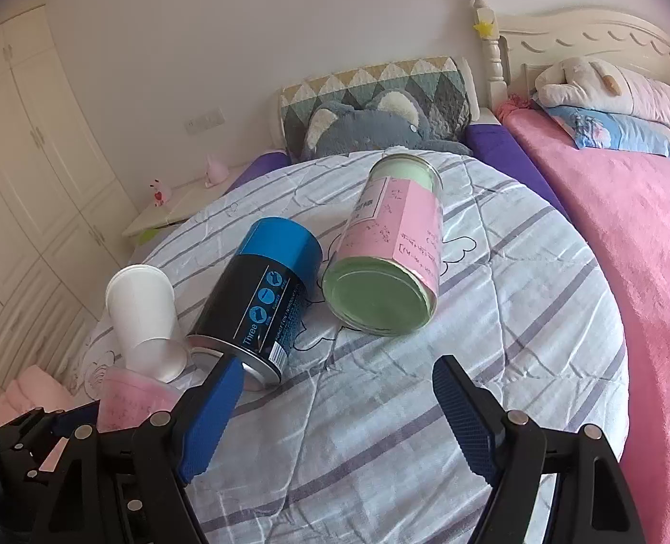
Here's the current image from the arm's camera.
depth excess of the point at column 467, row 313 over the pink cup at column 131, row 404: 0.044 m.
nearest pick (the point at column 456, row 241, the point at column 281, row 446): The point at column 281, row 446.
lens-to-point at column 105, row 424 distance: 0.117 m.
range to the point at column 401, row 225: 0.162 m.
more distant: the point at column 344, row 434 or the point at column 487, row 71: The point at column 487, row 71.
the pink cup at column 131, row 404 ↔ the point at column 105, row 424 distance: 0.024 m.
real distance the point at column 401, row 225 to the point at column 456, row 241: 0.091 m.
